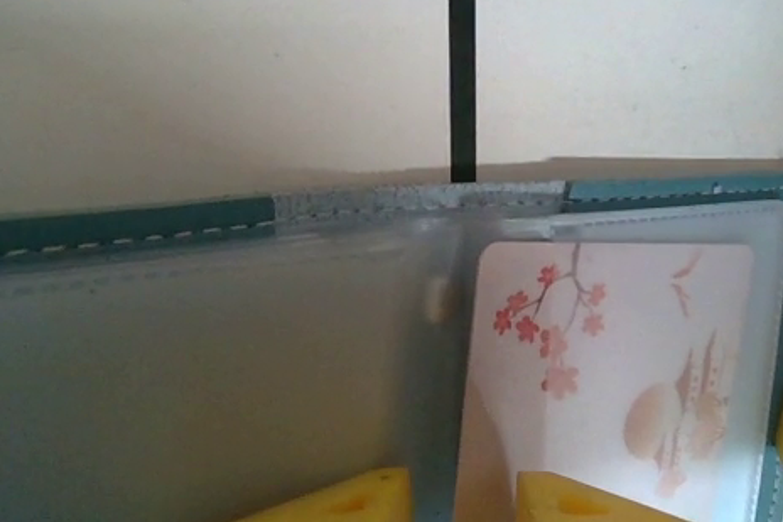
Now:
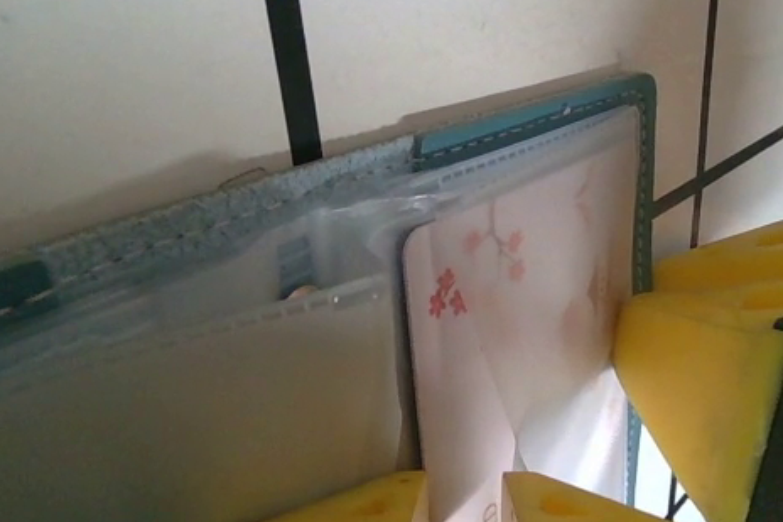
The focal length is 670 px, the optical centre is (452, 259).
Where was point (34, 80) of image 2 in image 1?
[285, 97]
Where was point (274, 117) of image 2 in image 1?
[442, 151]
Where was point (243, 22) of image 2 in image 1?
[431, 79]
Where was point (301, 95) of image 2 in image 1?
[466, 138]
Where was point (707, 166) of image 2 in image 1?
out of view
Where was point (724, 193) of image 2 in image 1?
out of view
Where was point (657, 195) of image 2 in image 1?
out of view
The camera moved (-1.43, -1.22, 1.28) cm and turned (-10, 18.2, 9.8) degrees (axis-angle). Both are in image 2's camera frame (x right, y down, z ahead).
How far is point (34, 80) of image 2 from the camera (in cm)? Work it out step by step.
In image 1: (285, 97)
Lens distortion: small
Corrected for the turn = (285, 97) rotated by (10, -18.2, -9.8) degrees = (-34, -12)
Shift in y = -12 − 80 = -92 px
Pixels from centre = -12 − 259 = -271 px
Depth = (focal length × move down − pixels from centre × move ahead) / shift = (670 × (-1.22) − (-271) × 1.28) / (-92) = (-817.4 − (-346.88)) / (-92) = -470.52 / (-92) = 5.1 cm
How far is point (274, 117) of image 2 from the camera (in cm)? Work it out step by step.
In image 1: (442, 151)
Lens distortion: small
Corrected for the turn = (442, 151) rotated by (10, -18.2, -9.8) degrees = (183, 38)
Shift in x = 183 − 274 = -91 px
Pixels from centre = 183 − 452 = -269 px
Depth = (focal length × move right − pixels from centre × move ahead) / shift = (670 × (-1.43) − (-269) × 1.28) / (-91) = (-958.1 − (-344.32)) / (-91) = -613.78 / (-91) = 6.7 cm
